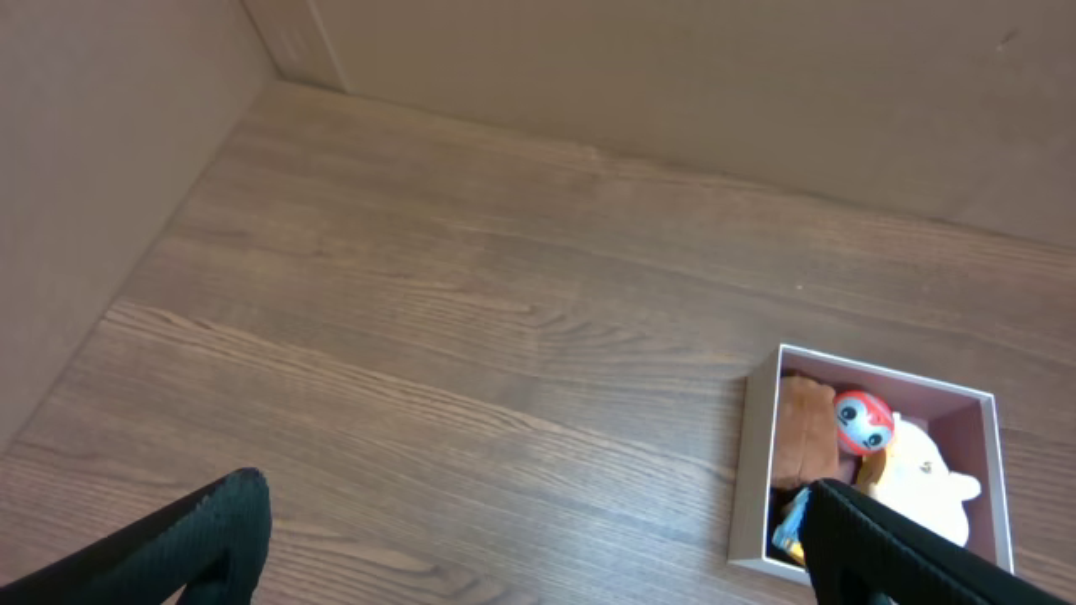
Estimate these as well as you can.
<question>Compared to 4cm, is the brown plush at <804, 434> wider?</question>
<answer>yes</answer>
<question>What is the distance between the camera and the brown plush at <804, 434> in centimetres? Answer in a sentence.</question>
<answer>The distance between the camera and the brown plush at <804, 434> comes out to 47.9cm.</answer>
<question>Give me the longest visible dimension of the brown plush at <804, 434>. Answer in centimetres. Answer in a sentence.</question>
<answer>The true length of the brown plush at <804, 434>, not its pixel size, is 9.4cm.</answer>
